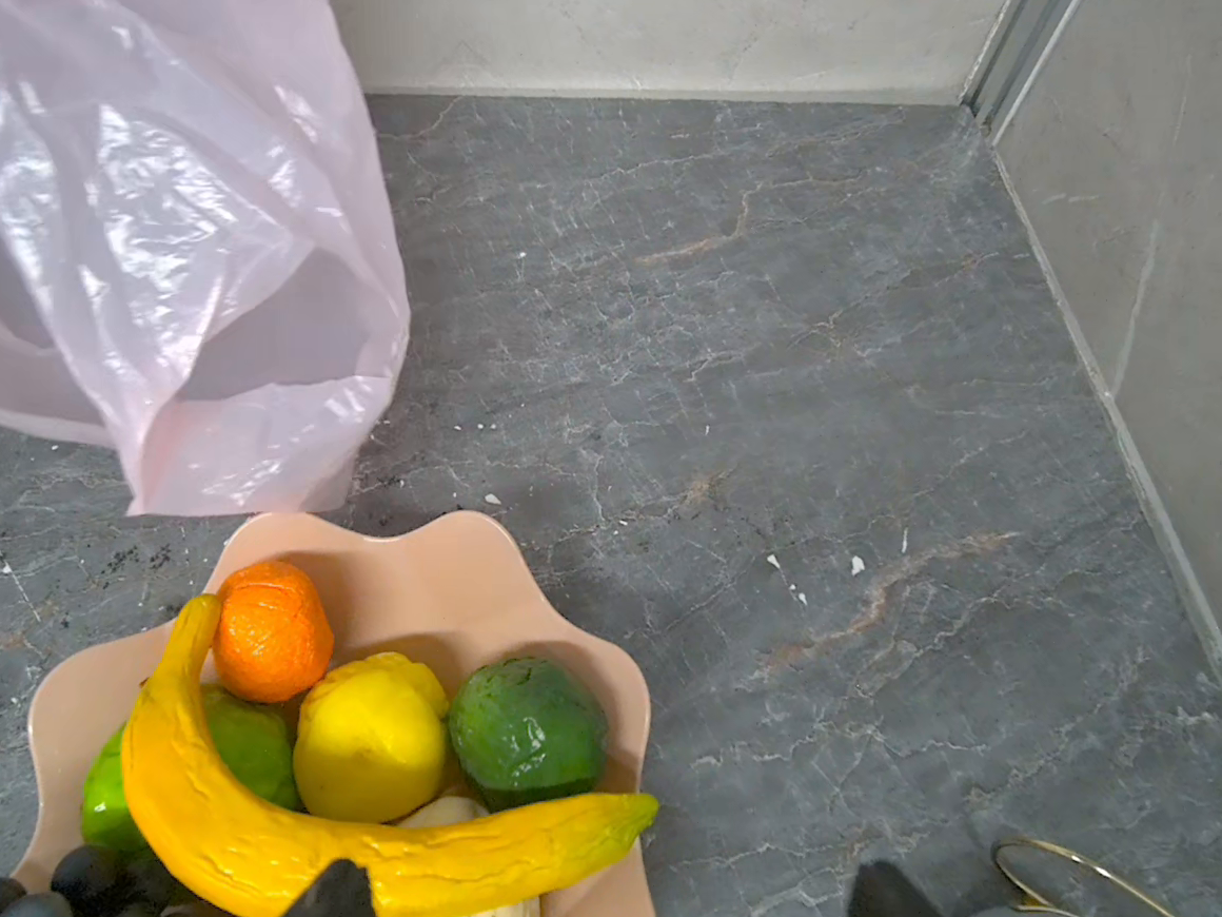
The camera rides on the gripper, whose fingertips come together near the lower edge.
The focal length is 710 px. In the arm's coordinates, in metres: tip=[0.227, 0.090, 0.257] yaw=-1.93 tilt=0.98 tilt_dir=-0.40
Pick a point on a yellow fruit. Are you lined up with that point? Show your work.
Yellow fruit: pixel (375, 738)
Going straight down, the gripper lands at: (581, 907)
Gap right in the picture: about -0.081 m
Gap up in the picture: about 0.055 m
Picture right, in the arm's axes = (cos(yaw), sin(yaw)) = (cos(-1.93), sin(-1.93)) = (-0.352, -0.936)
Picture up, in the arm's axes = (-sin(yaw), cos(yaw)) = (0.936, -0.352)
Move = gap right * picture right + gap up * picture up = -0.081 * (-0.352, -0.936) + 0.055 * (0.936, -0.352) = (0.080, 0.056) m
New position = tip + move = (0.227, 0.090) + (0.080, 0.056) = (0.307, 0.146) m
Length of the move = sqrt(0.080^2 + 0.056^2) = 0.098 m
Lined up (within 0.02 m)? 0.098 >= 0.02, so no
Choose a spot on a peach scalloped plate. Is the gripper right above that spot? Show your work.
Peach scalloped plate: pixel (431, 593)
Going straight down, the gripper lands at: (581, 907)
Gap right in the picture: about -0.073 m
Gap up in the picture: about 0.123 m
Picture right, in the arm's axes = (cos(yaw), sin(yaw)) = (cos(-1.93), sin(-1.93)) = (-0.352, -0.936)
Picture up, in the arm's axes = (-sin(yaw), cos(yaw)) = (0.936, -0.352)
Move = gap right * picture right + gap up * picture up = -0.073 * (-0.352, -0.936) + 0.123 * (0.936, -0.352) = (0.141, 0.025) m
New position = tip + move = (0.227, 0.090) + (0.141, 0.025) = (0.368, 0.115) m
Length of the move = sqrt(0.141^2 + 0.025^2) = 0.143 m
Lined up (within 0.02 m)? 0.143 >= 0.02, so no
